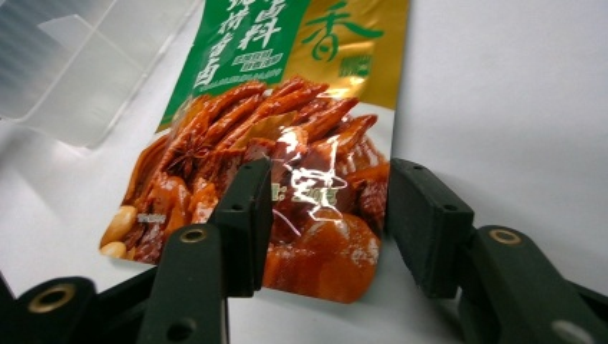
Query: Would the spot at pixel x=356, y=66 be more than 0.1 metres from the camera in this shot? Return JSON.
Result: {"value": true}
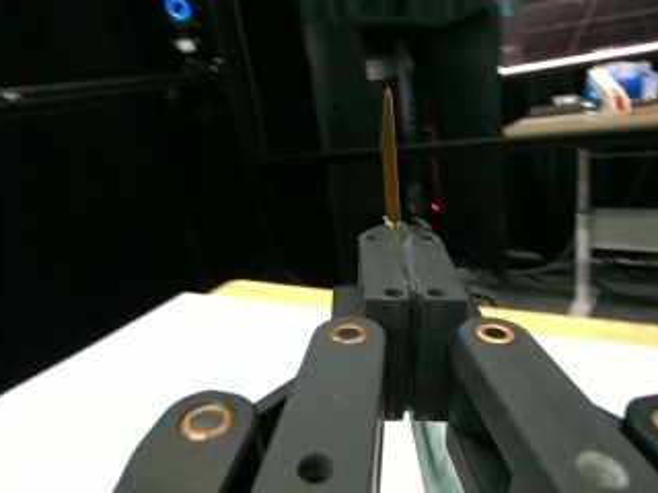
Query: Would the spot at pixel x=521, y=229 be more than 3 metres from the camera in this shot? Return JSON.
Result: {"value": false}
